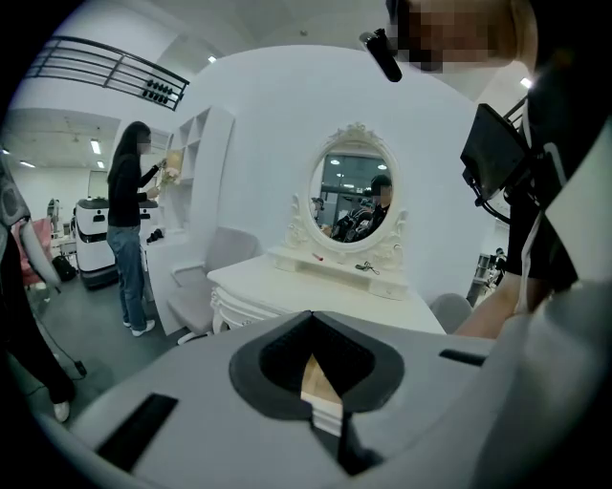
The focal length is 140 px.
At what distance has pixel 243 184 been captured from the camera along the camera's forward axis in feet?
3.331

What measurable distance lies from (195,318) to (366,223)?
1144mm

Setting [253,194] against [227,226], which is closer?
[253,194]

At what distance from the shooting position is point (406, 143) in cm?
60.1

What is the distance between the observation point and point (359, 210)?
2.461ft

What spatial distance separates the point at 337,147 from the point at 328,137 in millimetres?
79

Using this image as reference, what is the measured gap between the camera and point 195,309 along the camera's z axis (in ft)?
2.452

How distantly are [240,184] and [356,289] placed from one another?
3.558 ft

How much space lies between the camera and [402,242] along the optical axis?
67.1cm

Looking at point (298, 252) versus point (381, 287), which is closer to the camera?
point (381, 287)

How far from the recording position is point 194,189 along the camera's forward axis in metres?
0.915

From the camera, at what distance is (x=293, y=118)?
2.652 feet

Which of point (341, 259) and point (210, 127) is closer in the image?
point (341, 259)

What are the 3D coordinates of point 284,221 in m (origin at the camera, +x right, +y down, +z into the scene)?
(-0.150, -0.141, 0.912)

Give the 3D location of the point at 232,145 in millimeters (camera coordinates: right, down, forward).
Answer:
(-649, -845, 1028)

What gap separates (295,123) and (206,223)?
1.032 m

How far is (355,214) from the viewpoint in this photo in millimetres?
760

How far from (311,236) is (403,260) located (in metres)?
0.519

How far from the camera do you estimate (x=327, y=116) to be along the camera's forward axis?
2.389 ft

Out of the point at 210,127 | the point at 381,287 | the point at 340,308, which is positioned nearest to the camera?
the point at 340,308

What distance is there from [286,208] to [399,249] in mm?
693

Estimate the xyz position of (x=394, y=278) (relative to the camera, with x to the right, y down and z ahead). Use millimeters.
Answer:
(405, 167, 608)

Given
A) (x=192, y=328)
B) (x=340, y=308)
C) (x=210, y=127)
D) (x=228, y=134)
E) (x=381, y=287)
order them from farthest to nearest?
(x=228, y=134)
(x=210, y=127)
(x=192, y=328)
(x=381, y=287)
(x=340, y=308)
